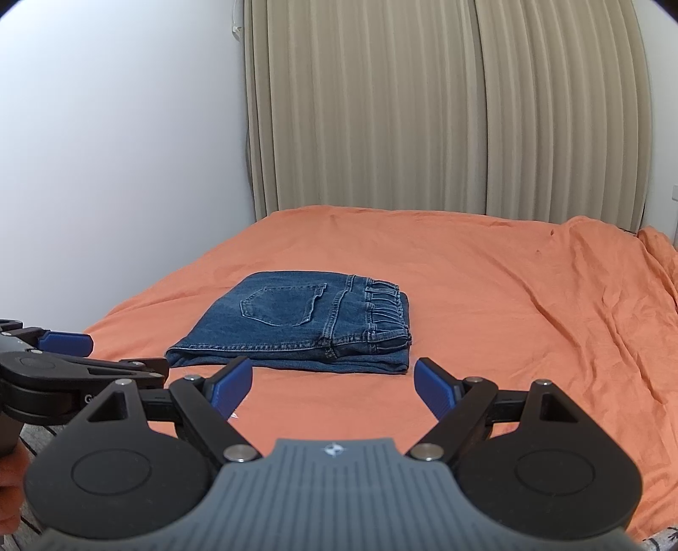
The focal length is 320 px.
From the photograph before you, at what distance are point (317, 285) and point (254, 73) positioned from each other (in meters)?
1.648

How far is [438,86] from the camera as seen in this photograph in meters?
1.336

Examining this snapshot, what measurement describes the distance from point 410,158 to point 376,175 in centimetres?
20.7

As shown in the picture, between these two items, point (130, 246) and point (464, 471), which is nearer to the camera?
point (464, 471)

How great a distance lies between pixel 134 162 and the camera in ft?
3.087

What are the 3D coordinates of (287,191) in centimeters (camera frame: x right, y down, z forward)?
(-31.9, -54.7, 175.8)

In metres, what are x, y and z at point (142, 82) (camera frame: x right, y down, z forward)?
(-0.779, -0.794, 0.858)

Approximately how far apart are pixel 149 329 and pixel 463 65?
1710mm

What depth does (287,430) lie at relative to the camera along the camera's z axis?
0.300m

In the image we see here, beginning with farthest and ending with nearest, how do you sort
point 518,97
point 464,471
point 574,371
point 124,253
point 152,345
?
1. point 518,97
2. point 124,253
3. point 152,345
4. point 574,371
5. point 464,471

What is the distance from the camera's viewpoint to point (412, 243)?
32.94 inches

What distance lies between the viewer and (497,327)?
1.527ft

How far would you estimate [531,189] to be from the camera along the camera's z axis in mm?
1432

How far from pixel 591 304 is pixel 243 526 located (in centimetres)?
70.2

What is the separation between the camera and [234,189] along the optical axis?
1.634 meters

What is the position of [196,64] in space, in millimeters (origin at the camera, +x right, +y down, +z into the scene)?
(-696, -1057, 1116)

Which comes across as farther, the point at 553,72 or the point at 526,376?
the point at 553,72

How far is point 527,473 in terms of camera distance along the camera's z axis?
0.047 meters

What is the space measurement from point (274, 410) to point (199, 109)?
4.811 feet

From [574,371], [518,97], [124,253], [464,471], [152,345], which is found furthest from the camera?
[518,97]

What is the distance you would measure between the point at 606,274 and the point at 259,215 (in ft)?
5.660

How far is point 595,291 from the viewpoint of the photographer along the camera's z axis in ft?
1.776

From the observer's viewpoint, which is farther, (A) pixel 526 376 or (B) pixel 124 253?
(B) pixel 124 253
